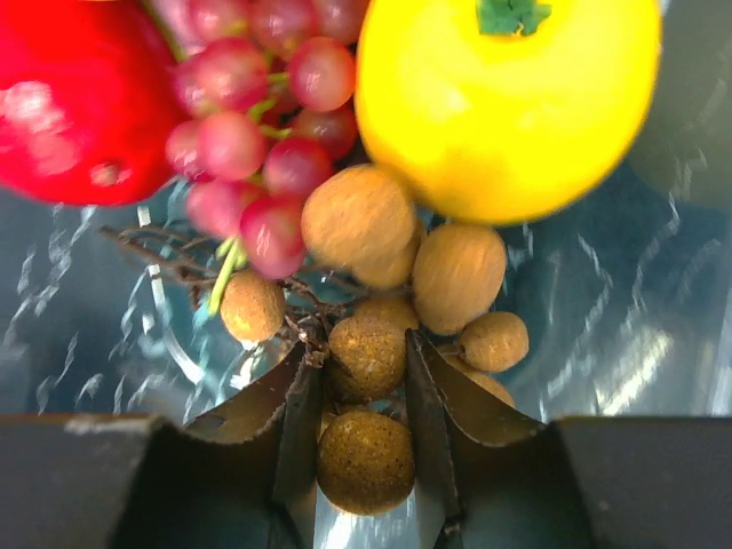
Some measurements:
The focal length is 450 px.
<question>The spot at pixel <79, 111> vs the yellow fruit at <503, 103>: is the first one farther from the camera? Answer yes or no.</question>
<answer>yes</answer>
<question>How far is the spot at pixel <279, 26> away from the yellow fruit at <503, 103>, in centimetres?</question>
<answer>6.2 cm</answer>
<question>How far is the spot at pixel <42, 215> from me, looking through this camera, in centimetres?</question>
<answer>21.4 cm</answer>
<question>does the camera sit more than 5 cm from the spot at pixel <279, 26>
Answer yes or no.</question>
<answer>yes</answer>
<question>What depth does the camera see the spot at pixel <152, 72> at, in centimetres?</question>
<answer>13.1 cm</answer>
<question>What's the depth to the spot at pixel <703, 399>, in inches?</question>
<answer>6.8 in</answer>
